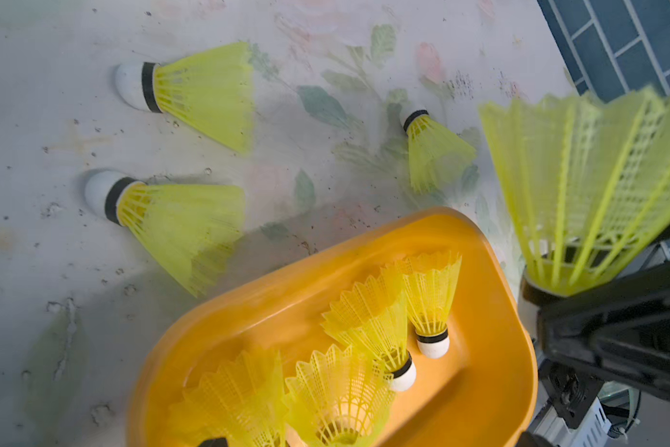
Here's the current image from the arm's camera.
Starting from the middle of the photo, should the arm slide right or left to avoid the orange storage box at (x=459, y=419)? Left
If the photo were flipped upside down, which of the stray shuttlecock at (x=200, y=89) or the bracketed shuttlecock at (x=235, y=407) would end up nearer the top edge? The bracketed shuttlecock
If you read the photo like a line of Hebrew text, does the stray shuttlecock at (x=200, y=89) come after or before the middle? After
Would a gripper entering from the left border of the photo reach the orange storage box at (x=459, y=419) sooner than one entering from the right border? No
